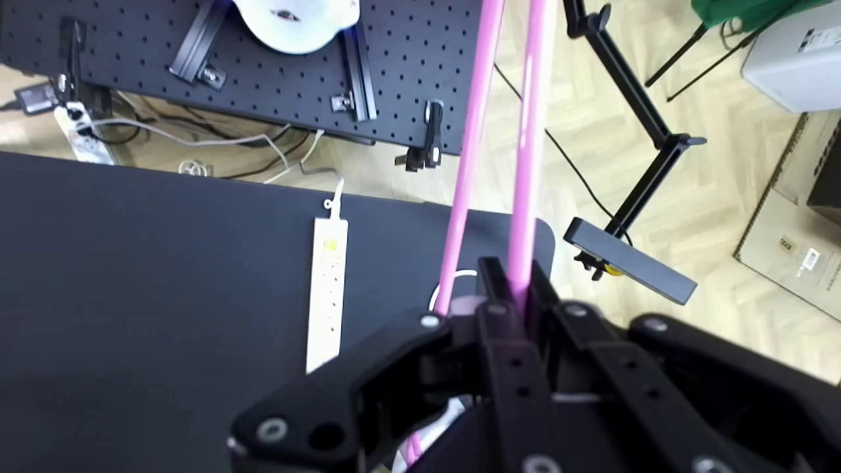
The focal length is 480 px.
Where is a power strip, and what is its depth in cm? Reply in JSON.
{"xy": [331, 227], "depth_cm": 77.5}
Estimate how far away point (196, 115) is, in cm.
139.4
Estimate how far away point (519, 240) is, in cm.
15.1
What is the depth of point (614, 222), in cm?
72.6
